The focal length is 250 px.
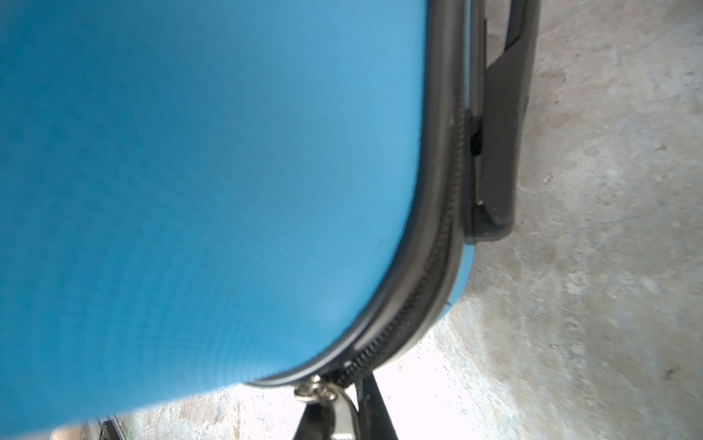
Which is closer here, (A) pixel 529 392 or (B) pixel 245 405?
(A) pixel 529 392

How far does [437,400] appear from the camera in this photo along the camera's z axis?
143 mm

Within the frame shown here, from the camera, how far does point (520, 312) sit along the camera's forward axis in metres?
0.128

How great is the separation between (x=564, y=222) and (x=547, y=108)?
0.061m

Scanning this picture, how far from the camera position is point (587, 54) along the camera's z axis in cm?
12.9

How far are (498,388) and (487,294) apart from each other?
0.146 feet

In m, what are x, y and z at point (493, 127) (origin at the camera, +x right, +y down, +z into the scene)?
(0.051, -0.034, 0.082)

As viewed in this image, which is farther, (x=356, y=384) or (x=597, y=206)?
(x=597, y=206)

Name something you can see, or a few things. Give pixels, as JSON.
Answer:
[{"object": "black zipper", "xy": [429, 274]}]

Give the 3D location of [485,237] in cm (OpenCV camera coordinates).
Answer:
(4.9, 0.0, 8.2)

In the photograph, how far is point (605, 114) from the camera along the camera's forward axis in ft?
0.397

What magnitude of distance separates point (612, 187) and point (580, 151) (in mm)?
22

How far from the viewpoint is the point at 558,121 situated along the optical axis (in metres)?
0.132

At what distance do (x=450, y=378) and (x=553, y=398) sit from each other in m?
0.046

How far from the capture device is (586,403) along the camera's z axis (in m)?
0.108

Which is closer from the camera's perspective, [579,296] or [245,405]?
[579,296]

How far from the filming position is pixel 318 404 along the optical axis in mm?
73

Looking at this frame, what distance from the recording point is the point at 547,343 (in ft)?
0.390
